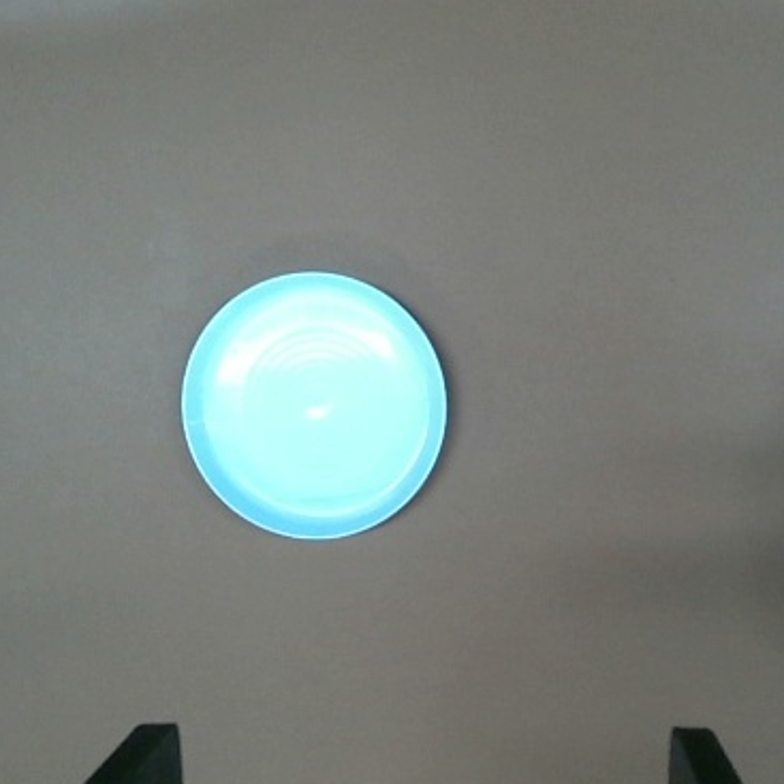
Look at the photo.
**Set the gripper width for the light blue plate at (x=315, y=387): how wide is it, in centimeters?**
18.5

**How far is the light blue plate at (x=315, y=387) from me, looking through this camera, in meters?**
0.584

